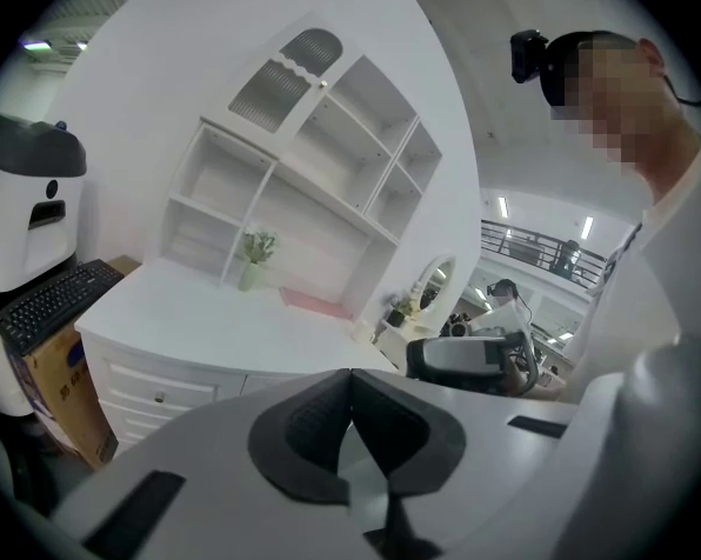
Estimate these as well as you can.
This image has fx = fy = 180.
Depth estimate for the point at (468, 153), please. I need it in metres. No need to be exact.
That's 1.3 metres.
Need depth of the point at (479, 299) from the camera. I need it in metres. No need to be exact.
Roughly 4.1 metres from the viewpoint.
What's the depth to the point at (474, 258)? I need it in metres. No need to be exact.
About 2.1 metres from the camera.
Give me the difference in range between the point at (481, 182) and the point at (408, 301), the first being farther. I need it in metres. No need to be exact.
About 2.3 metres further away.
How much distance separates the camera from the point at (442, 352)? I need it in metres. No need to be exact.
I'd say 0.1 metres.
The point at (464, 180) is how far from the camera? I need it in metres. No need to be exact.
Close to 1.4 metres.
